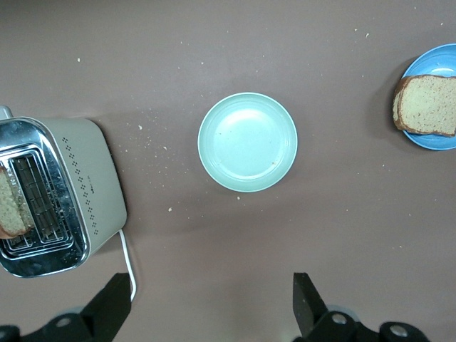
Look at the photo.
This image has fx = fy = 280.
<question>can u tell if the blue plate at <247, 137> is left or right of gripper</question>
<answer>right</answer>
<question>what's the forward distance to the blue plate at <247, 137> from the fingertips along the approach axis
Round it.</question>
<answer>approximately 41 centimetres</answer>
